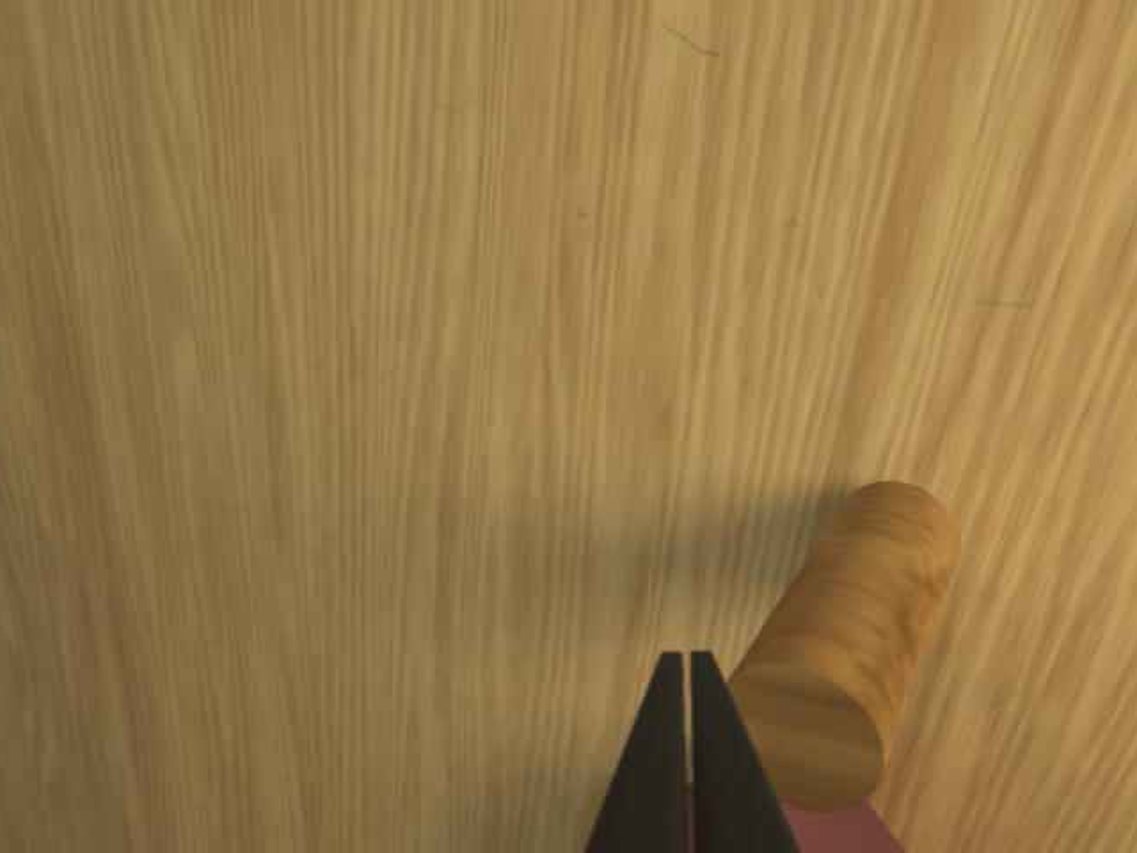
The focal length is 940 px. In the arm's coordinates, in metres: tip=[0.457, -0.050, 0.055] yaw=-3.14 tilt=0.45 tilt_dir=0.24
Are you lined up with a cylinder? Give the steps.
Cylinder: pixel (848, 647)
Going straight down, the gripper lands at: (897, 401)
Gap right in the picture ≈ 0.007 m (as if seen from straight overhead; perspective puts the point's pixel left of the landing spot)
Gap up in the picture ≈ -0.018 m
Picture right, in the arm's axes = (cos(yaw), sin(yaw)) = (cos(-3.14), sin(-3.14)) = (-1.000, -0.002)
Picture up, in the arm's axes = (-sin(yaw), cos(yaw)) = (0.002, -1.000)
Move = gap right · picture right + gap up · picture up = 0.007 · (-1.000, -0.002) + (-0.018) · (0.002, -1.000) = (-0.007, 0.018) m
New position = tip + move = (0.457, -0.050) + (-0.007, 0.018) = (0.450, -0.032) m
Distance to move = √((-0.007)² + 0.018²) = 0.019 m
Lined up (within 0.02 m)? 0.019 < 0.02, so yes
